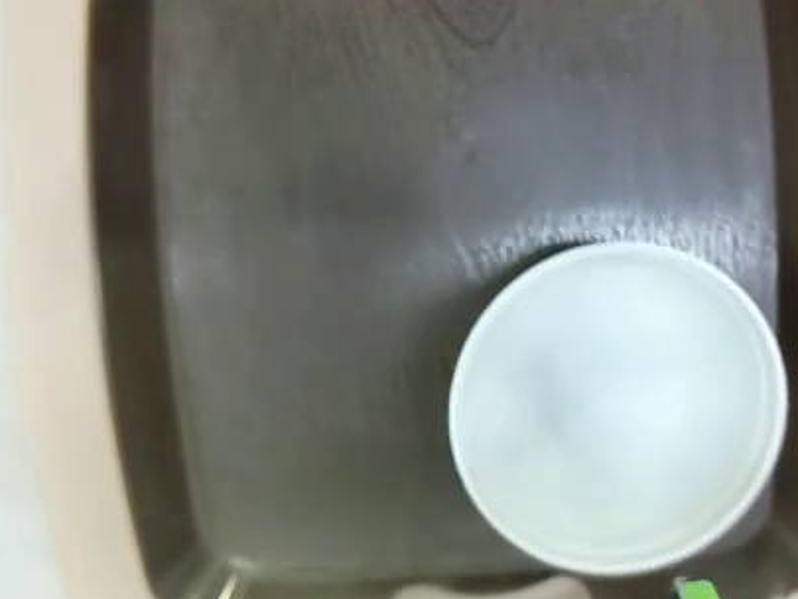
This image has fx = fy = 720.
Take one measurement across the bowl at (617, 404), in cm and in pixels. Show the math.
Actual span ≈ 11.4 cm
Opposite edges: (617, 243), (617, 576)
Apparent span = 576 − 243 = 333 px
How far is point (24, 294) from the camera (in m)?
0.27
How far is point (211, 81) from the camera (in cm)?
25.6
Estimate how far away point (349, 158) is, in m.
0.26
